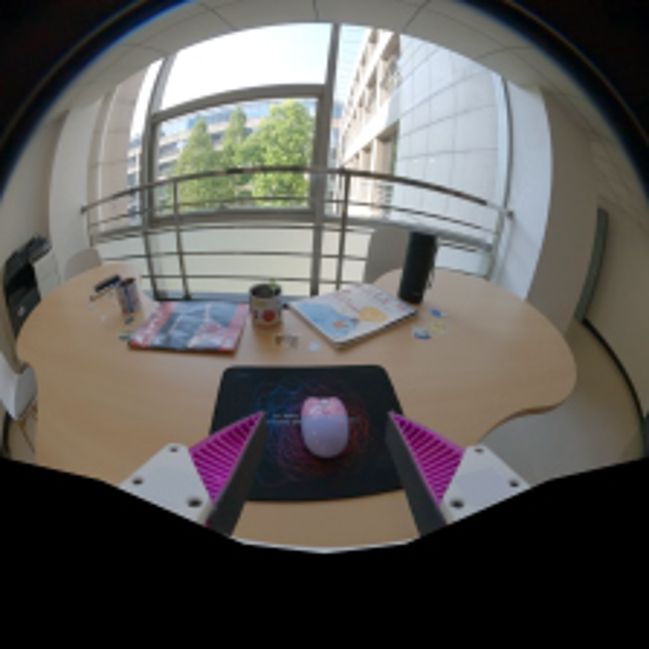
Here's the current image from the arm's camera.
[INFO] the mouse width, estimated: 62 millimeters
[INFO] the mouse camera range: 318 millimeters
